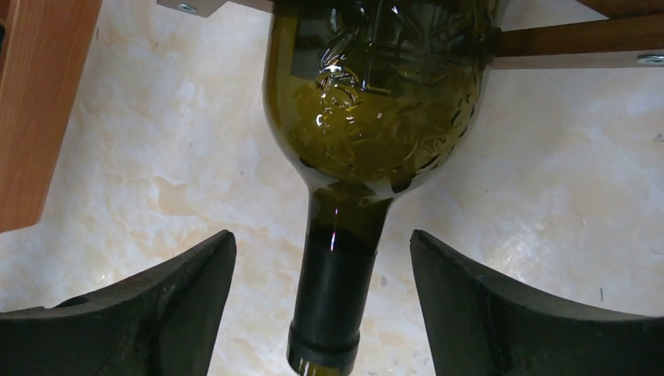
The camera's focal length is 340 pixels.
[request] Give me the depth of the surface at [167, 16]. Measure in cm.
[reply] Approximately 23 cm.
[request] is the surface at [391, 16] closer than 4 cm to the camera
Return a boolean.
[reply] False
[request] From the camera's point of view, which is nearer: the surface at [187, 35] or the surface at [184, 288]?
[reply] The surface at [184, 288].
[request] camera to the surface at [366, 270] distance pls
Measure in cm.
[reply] Approximately 13 cm.
